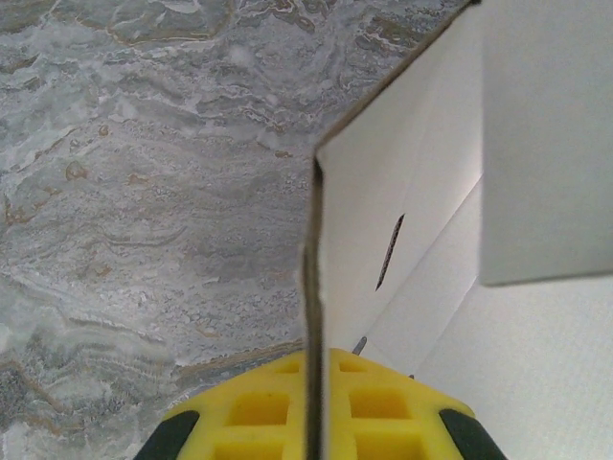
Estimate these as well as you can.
Query: How far back from the lens is the spot at 318,30? Answer in m.
Result: Approx. 0.285 meters
Query: Give me the range from the camera to the spot at 134,38. Answer in m.
Result: Approx. 0.286 meters
Query: How far off is the spot at 343,108 from the spot at 162,126? Answer in m.
Result: Approx. 0.126 meters
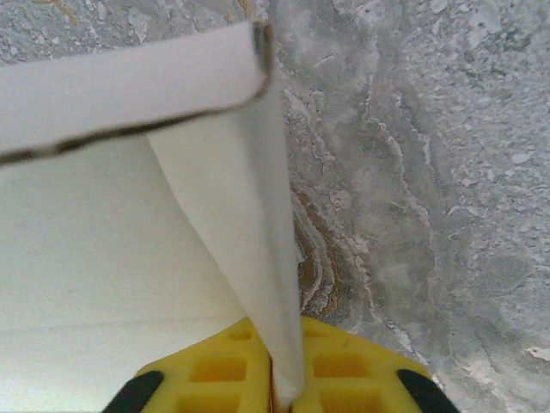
Query: How far back from the lens is the spot at 466,197? Answer in m.
Result: Approx. 0.094 meters
Query: Give me the range from the camera to the spot at 519,126. Answer in m.
Result: Approx. 0.087 meters
Query: How far off is the spot at 519,126 from the spot at 56,309? Answer in m.
Result: Approx. 0.172 meters
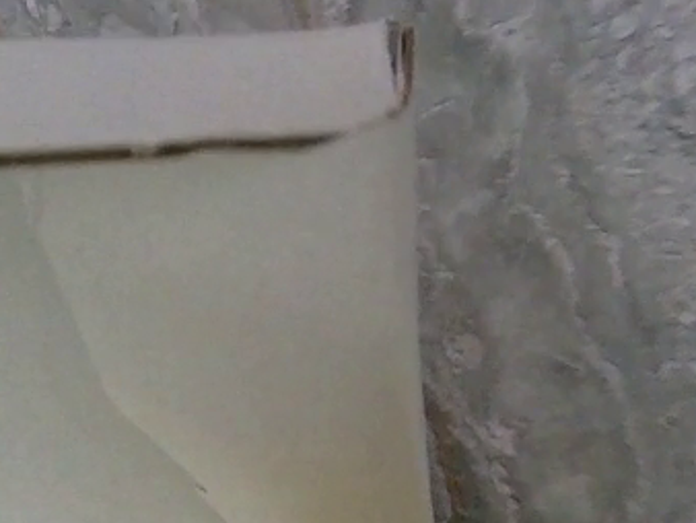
Query: How far back from the lens is the spot at 419,157? Answer in m.
Result: Approx. 0.139 meters
Query: Give me the range from the camera to the spot at 468,470. Answer in m.
Result: Approx. 0.130 meters
Query: How far off is the spot at 643,1 from the spot at 116,486? Answer in m.
Result: Approx. 0.117 meters
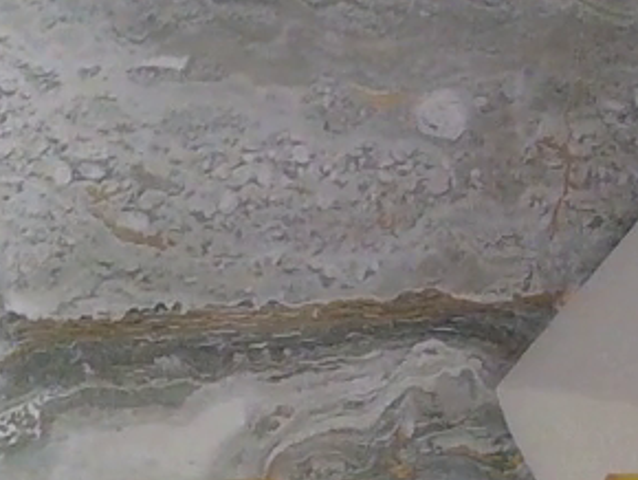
Query: How far back from the lens is the spot at 333,443? Answer in m.
Result: Approx. 0.164 meters
Query: Give me the range from the camera to the spot at 267,463. Answer in m.
Result: Approx. 0.162 meters
Query: How far off is the spot at 170,395 from the spot at 218,104? Answer in m.
Result: Approx. 0.053 meters
